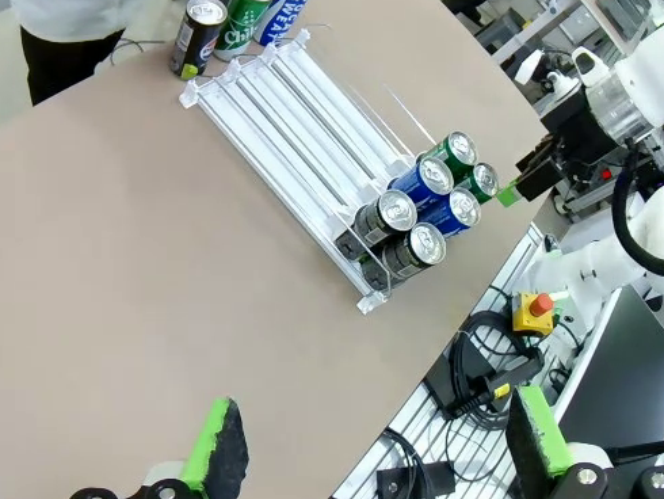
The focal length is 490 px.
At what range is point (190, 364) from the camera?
51.5 cm

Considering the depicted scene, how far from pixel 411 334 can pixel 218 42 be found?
494 millimetres

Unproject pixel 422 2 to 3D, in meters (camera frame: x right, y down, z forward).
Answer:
(0.197, -0.549, 0.981)

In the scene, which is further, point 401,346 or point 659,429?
point 659,429

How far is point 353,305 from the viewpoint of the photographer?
63.7 centimetres

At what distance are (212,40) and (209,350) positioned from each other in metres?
0.386

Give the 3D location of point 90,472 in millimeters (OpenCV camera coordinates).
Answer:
(-249, 226, 425)

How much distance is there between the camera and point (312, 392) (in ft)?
1.868

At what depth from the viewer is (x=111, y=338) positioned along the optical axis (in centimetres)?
48.3

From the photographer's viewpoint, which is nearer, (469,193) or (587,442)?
(469,193)

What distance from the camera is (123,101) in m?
0.577

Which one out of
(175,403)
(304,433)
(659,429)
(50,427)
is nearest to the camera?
(50,427)

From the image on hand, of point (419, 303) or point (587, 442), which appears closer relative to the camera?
point (419, 303)

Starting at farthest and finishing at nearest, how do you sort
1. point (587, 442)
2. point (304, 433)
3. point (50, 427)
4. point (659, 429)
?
1. point (659, 429)
2. point (587, 442)
3. point (304, 433)
4. point (50, 427)

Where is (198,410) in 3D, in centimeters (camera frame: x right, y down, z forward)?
(-14.6, 17.4, 50.1)

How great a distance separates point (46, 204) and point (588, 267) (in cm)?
94.7

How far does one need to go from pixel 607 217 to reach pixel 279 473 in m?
2.234

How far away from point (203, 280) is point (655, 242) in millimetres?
755

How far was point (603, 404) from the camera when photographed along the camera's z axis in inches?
36.81

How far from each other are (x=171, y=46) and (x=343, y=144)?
0.955 ft

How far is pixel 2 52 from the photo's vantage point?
4.498 ft

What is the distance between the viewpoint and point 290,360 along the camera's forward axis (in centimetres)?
57.1

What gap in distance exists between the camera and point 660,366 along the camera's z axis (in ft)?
3.493
